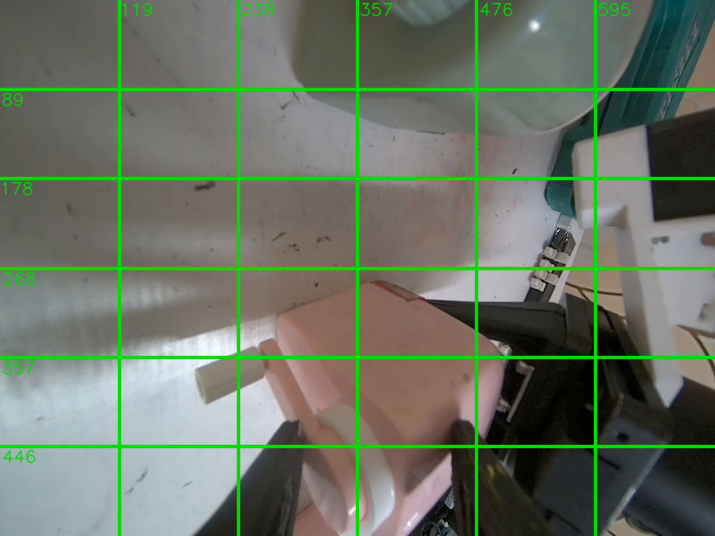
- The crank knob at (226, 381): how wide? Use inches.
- 0.5 in
